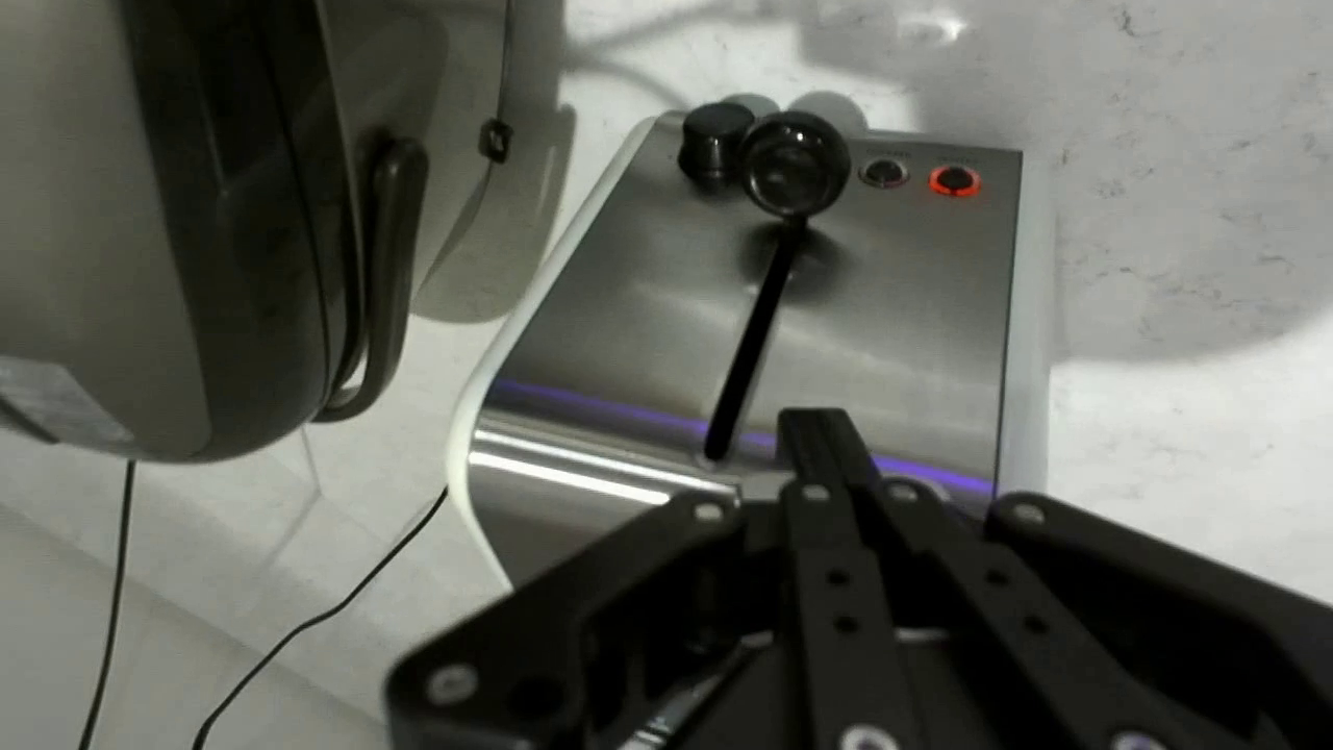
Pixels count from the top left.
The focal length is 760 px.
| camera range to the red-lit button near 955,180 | 245mm |
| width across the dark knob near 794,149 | 30mm |
